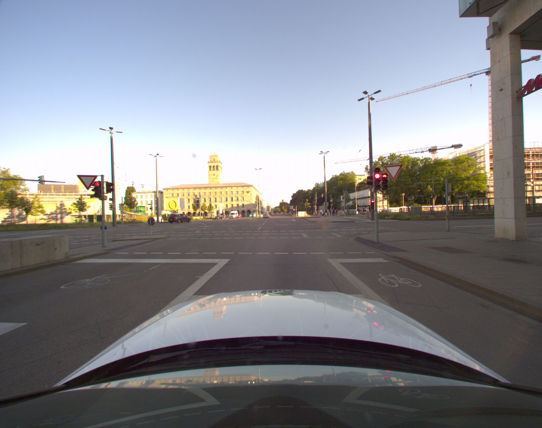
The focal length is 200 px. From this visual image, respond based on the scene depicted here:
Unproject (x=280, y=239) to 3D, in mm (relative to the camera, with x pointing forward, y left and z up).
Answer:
(11410, -295, -1502)

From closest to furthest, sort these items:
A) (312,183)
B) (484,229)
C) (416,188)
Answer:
1. (484,229)
2. (312,183)
3. (416,188)

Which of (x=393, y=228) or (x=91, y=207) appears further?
(x=91, y=207)

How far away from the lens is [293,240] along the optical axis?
11.1 meters

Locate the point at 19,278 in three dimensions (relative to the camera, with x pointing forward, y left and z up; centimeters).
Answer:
(489, 616, -157)

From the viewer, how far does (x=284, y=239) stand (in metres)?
11.4

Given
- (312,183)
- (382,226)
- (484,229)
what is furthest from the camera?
(312,183)

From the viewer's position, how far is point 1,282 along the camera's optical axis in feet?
15.4

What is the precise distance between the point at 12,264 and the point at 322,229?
1564cm

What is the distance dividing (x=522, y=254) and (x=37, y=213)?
281ft

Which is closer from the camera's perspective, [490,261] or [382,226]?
[490,261]

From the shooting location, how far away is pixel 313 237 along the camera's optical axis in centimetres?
1199

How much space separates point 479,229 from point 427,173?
226 ft

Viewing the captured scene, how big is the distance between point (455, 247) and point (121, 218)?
39634 mm

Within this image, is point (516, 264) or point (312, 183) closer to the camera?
point (516, 264)

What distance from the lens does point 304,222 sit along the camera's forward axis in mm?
24886

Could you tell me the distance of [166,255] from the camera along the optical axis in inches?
293

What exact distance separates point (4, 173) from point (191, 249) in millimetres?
115497

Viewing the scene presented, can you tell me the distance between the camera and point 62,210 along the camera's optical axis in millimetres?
59978

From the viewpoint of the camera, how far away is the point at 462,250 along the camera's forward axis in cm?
753

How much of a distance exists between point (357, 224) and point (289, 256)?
15.0 metres

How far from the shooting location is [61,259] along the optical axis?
21.1 feet

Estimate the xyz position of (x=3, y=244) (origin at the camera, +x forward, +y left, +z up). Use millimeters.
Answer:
(5165, 6902, -802)
